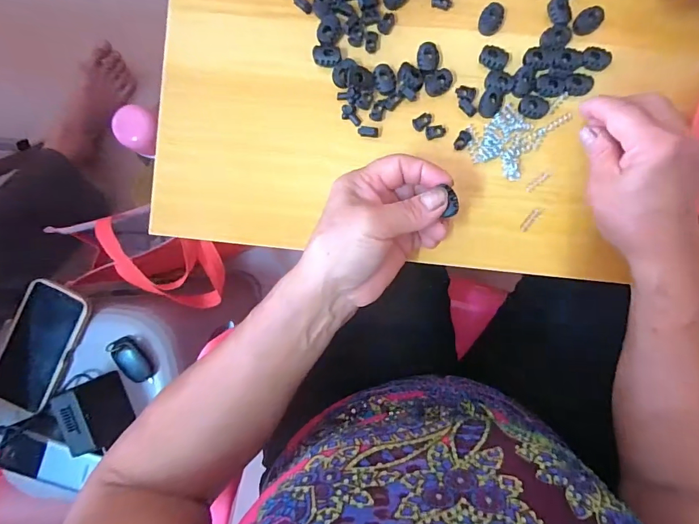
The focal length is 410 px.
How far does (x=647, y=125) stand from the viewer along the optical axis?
9.40 inches

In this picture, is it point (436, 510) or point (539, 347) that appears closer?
point (436, 510)

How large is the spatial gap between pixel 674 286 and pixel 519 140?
0.149 metres

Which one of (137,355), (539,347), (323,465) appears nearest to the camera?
(323,465)

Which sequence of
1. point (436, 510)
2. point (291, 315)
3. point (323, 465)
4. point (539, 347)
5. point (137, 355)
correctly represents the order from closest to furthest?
point (436, 510) → point (323, 465) → point (291, 315) → point (539, 347) → point (137, 355)

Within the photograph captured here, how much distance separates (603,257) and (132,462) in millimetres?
359

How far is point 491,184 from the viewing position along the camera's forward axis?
1.050ft

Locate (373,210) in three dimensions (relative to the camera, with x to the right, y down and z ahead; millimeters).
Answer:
(16, -31, 247)

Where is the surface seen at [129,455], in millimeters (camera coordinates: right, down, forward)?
(-144, 128, 283)

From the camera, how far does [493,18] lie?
30.9 centimetres

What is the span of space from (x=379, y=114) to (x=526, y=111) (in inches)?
4.52

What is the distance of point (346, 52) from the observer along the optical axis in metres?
0.325

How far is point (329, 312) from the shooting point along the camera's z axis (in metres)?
0.274

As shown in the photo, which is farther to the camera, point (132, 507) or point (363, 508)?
point (132, 507)

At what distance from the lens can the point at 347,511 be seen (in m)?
0.204

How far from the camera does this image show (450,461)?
230 millimetres

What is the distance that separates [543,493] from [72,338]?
0.571m

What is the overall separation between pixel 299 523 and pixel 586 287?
34.7cm

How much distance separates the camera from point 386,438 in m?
0.244

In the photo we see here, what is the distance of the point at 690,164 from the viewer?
0.774 feet

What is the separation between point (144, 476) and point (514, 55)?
1.326 feet

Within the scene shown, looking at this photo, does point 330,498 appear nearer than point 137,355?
Yes

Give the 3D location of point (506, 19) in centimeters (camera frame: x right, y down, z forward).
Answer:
(12.6, -19.2, 31.5)
